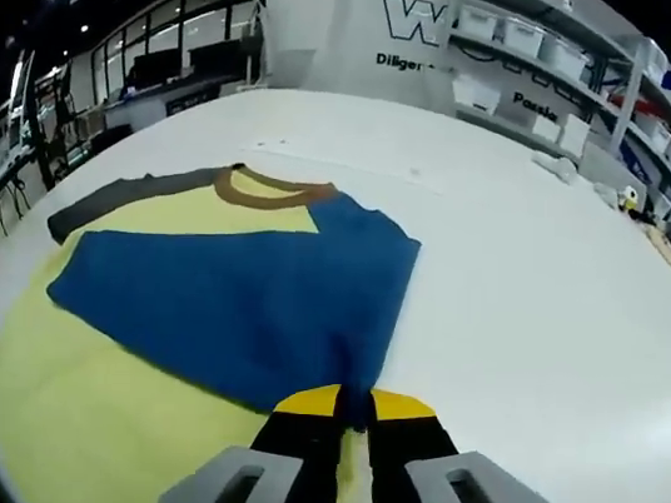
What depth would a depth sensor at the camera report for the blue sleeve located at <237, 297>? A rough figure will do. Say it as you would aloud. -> fifteen centimetres
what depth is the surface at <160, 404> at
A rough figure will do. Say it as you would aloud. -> ten centimetres
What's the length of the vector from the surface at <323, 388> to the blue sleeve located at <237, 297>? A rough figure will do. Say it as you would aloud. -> eight centimetres
